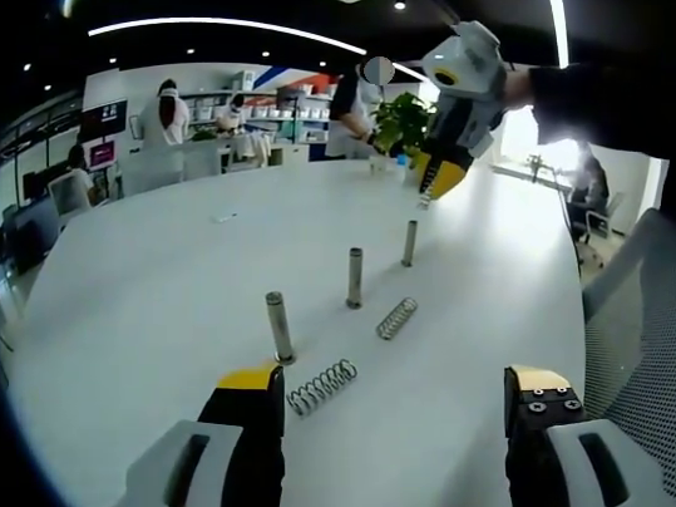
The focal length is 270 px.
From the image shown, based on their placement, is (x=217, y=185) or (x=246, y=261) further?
(x=217, y=185)

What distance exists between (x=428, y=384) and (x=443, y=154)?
0.237 meters

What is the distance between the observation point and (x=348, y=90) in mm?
1325

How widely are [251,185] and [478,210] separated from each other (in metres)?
0.688

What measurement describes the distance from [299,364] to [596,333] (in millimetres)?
314

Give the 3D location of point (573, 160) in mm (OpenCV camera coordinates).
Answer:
(2638, -1107, 1990)

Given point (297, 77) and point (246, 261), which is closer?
point (246, 261)

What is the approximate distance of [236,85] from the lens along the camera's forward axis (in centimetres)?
361.4

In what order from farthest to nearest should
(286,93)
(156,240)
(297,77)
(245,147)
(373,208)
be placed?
(297,77) > (286,93) > (245,147) > (373,208) > (156,240)

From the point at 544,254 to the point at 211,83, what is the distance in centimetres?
483.7

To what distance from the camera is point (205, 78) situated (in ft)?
10.707

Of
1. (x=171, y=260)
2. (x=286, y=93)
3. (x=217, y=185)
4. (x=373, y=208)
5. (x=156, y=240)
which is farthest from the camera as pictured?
(x=286, y=93)

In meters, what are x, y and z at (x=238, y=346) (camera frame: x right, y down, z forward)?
(-0.084, 0.075, 0.198)

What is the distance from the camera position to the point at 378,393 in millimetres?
164

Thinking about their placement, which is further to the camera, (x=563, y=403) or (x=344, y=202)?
(x=344, y=202)

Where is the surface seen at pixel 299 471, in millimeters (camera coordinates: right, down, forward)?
(-28, 119, 110)

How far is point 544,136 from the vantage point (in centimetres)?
23.7

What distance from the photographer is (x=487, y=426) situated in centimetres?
12.8

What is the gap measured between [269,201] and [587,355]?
2.161 feet

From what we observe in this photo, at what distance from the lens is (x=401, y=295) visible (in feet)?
0.899

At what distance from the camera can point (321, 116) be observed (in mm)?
4281

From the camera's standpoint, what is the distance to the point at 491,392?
15.3cm

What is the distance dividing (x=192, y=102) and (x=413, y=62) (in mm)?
3879
